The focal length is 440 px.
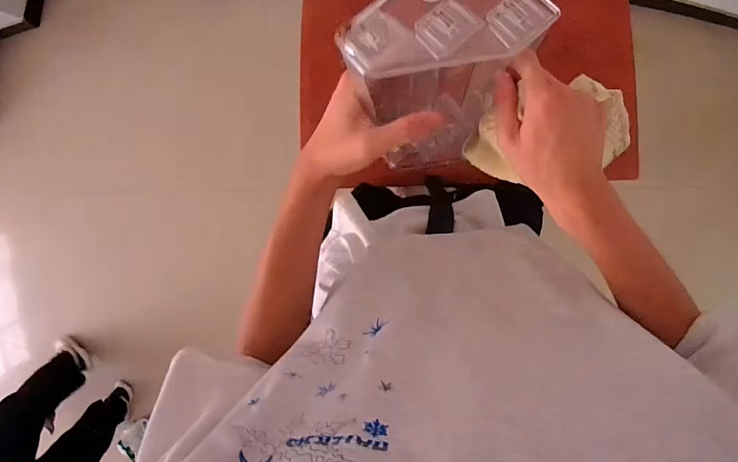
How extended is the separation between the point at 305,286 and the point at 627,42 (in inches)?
32.14

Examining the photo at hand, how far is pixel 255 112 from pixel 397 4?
6.572 feet

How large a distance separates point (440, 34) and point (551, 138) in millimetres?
137

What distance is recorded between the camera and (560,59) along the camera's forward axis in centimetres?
75.3

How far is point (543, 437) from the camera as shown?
225 mm

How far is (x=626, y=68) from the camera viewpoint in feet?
2.455

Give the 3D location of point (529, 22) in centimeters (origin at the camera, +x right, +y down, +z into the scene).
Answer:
(9.6, -12.9, 23.5)

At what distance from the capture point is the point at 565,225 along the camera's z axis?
347mm

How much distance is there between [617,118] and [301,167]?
0.312 metres

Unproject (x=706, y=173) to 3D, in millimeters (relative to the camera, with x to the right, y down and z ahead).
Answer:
(1503, -237, 1527)

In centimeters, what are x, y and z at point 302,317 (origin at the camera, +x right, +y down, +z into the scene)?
(-7.0, 8.7, 43.9)

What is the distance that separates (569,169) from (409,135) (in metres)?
0.132

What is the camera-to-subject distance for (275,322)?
0.417m

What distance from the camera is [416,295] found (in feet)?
1.335

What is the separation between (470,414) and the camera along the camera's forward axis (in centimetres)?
25.1

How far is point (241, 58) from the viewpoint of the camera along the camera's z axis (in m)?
1.877

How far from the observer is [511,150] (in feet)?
1.114

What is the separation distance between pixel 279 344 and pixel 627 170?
76.9cm
